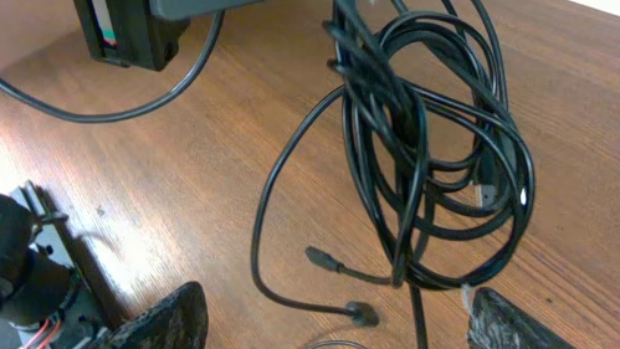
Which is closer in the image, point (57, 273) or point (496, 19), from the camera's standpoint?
point (57, 273)

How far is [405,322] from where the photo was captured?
37.0 cm

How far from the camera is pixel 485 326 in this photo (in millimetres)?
84

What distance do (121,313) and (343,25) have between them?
42.4 cm

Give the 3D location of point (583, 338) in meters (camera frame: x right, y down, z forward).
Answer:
(0.232, 0.139, 0.328)

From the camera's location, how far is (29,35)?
778mm

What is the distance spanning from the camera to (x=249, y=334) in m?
0.40

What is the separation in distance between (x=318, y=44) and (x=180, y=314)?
60.2 cm

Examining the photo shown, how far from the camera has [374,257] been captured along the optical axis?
0.41m

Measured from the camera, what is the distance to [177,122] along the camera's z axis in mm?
598

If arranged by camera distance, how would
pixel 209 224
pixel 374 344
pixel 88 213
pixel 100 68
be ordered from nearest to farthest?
pixel 374 344 → pixel 209 224 → pixel 88 213 → pixel 100 68

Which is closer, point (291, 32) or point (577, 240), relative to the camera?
point (577, 240)

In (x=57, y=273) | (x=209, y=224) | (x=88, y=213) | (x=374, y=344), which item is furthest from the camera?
(x=88, y=213)

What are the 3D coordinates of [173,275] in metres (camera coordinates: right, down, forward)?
(-0.147, 0.109, 0.454)

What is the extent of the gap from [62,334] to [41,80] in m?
0.52

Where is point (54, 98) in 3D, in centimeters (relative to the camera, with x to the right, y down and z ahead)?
(-42.4, -12.7, 69.5)

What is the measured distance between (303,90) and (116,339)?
53.4 cm

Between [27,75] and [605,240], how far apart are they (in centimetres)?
91.6

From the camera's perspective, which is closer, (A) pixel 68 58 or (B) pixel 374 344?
(B) pixel 374 344

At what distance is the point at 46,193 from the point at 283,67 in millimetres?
370

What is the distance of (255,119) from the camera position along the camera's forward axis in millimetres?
566

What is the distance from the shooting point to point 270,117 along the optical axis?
0.56 metres

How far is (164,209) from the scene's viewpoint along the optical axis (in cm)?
50.9
